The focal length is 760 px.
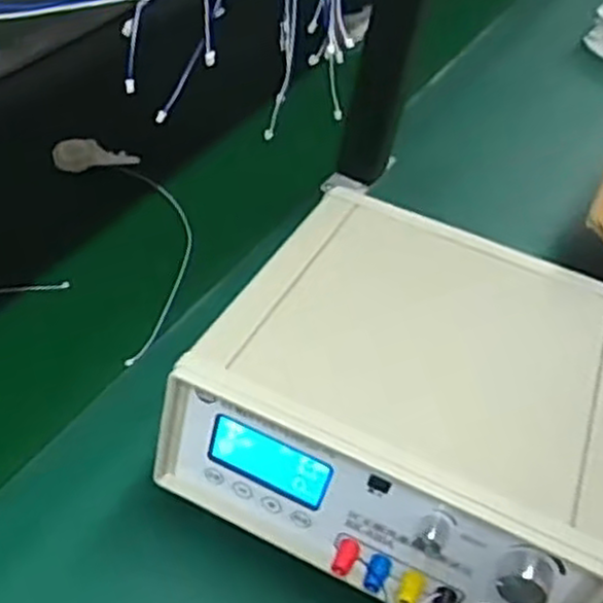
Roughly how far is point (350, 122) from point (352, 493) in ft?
1.50

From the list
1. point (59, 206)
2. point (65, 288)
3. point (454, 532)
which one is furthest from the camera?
point (59, 206)

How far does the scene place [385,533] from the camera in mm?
438

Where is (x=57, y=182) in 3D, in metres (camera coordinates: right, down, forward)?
(-0.258, -0.122, 0.776)

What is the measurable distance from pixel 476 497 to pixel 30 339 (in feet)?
1.42

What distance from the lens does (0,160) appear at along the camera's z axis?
2.490 feet

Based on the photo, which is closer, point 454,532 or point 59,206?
point 454,532

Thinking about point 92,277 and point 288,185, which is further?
point 288,185

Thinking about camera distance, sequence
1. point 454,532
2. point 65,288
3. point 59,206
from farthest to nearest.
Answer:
1. point 59,206
2. point 65,288
3. point 454,532

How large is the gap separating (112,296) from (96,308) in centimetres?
1.8

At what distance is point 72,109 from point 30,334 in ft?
0.88

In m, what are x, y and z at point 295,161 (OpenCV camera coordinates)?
(-0.011, -0.137, 0.780)

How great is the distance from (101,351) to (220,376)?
11.89 inches

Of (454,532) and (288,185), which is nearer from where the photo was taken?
(454,532)

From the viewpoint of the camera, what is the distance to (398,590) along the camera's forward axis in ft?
1.48

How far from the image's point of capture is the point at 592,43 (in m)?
1.09

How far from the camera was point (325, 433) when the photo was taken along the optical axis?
16.49 inches

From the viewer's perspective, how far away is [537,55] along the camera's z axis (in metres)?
1.01

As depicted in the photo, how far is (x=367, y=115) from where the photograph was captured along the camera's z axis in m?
0.78

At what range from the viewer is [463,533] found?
0.41 m

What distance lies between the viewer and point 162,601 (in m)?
0.47

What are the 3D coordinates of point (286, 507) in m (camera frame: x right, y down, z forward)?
(-0.011, 0.127, 0.458)

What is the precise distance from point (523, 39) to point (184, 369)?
31.36 inches
